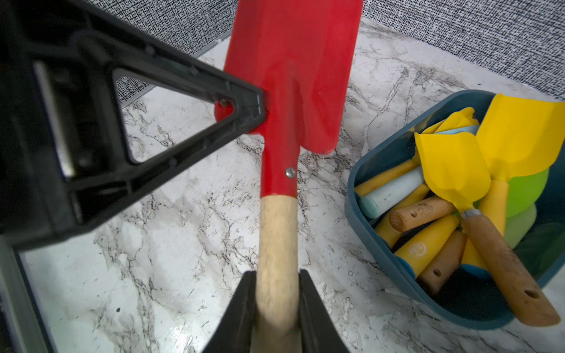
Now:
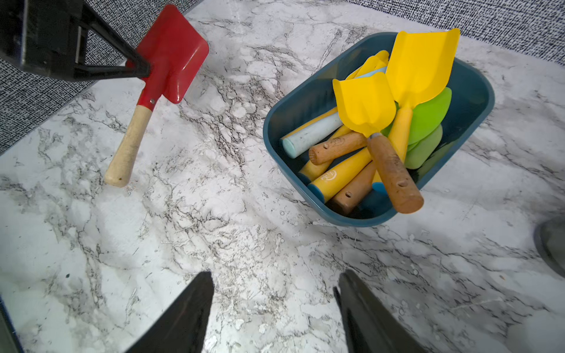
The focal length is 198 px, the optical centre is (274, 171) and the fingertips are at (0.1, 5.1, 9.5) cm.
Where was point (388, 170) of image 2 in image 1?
[505, 268]
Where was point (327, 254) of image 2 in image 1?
[402, 331]
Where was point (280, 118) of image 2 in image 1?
[360, 171]
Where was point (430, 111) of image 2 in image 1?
[524, 183]
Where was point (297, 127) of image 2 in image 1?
[369, 178]
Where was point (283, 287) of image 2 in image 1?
out of view
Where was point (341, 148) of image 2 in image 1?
[429, 217]
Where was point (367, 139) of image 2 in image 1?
[460, 212]
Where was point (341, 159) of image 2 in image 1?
[423, 226]
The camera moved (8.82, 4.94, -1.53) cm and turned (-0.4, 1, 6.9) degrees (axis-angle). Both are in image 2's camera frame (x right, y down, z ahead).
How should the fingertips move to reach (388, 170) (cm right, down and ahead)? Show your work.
Same point in image 1: (505, 268)
Lens distortion: small
Without the rotation = (505, 268) rotated by (0.4, -1, -6.9) degrees = (506, 237)
Parallax in x = 506 - 388 = 118 px
Pixels from centre = 506 - 274 = 232 px
Depth = (focal length * move right - pixels from centre * move ahead) / parallax = (198 * 8.82 - 232 * (-1.53)) / 118 = (1746.36 - (-354.96)) / 118 = 2101.32 / 118 = 17.8 cm
Right of the camera = (x - centre x) * depth / focal length = (388 - 274) * 17.8 / 198 = 10.2 cm
Down from the camera = (y - centre y) * depth / focal length = (170 - 171) * 17.8 / 198 = -0.1 cm
Offset = (right, down, depth) - fingertips = (10.2, -0.1, 17.8) - (0.1, 5.1, 9.5) = (10.1, -5.2, 8.3) cm
Between the fingers? no
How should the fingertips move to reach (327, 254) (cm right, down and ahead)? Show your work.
Same point in image 1: (402, 331)
Lens distortion: small
Without the rotation = (402, 331) rotated by (0.4, -1, -6.9) degrees = (414, 311)
Parallax in x = 414 - 327 = 87 px
Pixels from centre = 414 - 274 = 140 px
Depth = (focal length * move right - pixels from centre * move ahead) / parallax = (198 * 8.82 - 140 * (-1.53)) / 87 = (1746.36 - (-214.2)) / 87 = 1960.56 / 87 = 22.5 cm
Right of the camera ≈ 6.0 cm
Down from the camera ≈ 8.8 cm
Offset = (right, down, depth) - fingertips = (6.0, 8.8, 22.5) - (0.1, 5.1, 9.5) = (5.9, 3.7, 13.0) cm
Between the fingers? no
